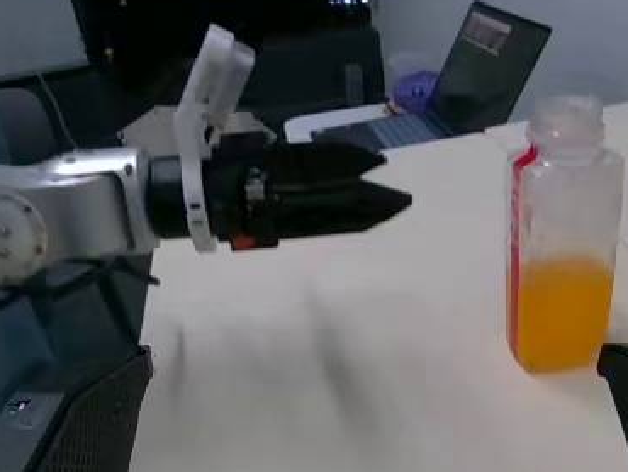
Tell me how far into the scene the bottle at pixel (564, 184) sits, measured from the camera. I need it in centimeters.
approximately 34.6 cm
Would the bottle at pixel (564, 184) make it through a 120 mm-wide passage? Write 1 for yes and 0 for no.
1
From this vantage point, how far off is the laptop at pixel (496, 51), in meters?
approximately 1.121 m
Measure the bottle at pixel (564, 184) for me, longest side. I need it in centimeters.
approximately 15.8 cm
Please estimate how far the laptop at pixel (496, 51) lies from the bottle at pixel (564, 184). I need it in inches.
approximately 34.4 in
